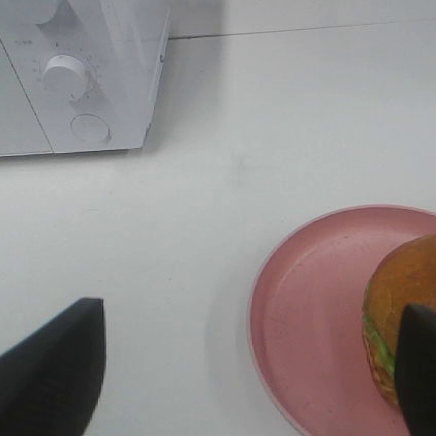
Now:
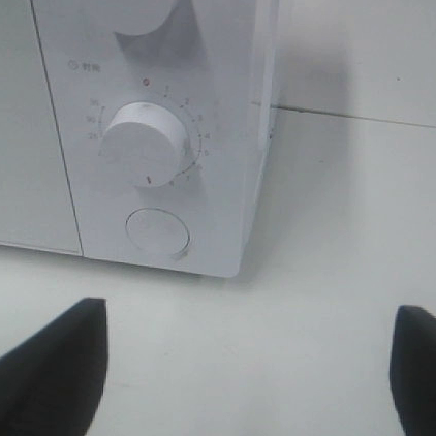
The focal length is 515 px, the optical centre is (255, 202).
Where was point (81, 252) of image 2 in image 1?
[51, 150]
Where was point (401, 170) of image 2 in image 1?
[255, 66]
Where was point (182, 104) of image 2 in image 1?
[79, 52]
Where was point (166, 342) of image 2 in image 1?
[110, 187]
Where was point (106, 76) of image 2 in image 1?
[36, 45]
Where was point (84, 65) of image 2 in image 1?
[23, 42]
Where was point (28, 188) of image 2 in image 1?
[11, 117]
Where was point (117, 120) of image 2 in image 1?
[47, 67]
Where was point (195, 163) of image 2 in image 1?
[97, 83]
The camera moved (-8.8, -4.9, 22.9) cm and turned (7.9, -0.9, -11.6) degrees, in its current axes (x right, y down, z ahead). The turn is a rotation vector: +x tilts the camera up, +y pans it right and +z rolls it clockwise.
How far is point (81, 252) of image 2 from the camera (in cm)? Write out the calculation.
Match in image 1: (51, 150)
Lens distortion: small
Without the rotation = (51, 150) rotated by (-7.9, 0.9, 11.6) degrees = (69, 182)
Shift in y = 182 - 252 = -70 px
Pixels from centre = 182 - 202 = -20 px
Depth = (focal length * move down - pixels from centre * move ahead) / shift = (515 * (-4.9) - (-20) * 22.9) / (-70) = (-2523.5 - (-458)) / (-70) = -2065.5 / (-70) = 29.5 cm
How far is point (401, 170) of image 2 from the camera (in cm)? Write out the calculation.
Match in image 1: (255, 66)
Lens distortion: small
Without the rotation = (255, 66) rotated by (-7.9, 0.9, 11.6) degrees = (283, 143)
Shift in x = 283 - 401 = -118 px
Pixels from centre = 283 - 255 = 28 px
Depth = (focal length * move right - pixels from centre * move ahead) / shift = (515 * (-8.8) - 28 * 22.9) / (-118) = (-4532 - 641.2) / (-118) = -5173.2 / (-118) = 43.8 cm
